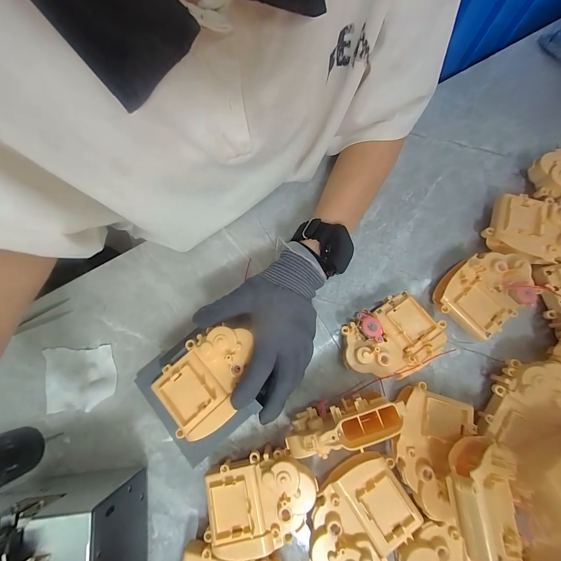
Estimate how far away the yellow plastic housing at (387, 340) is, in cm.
28.0
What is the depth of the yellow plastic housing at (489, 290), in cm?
29.1
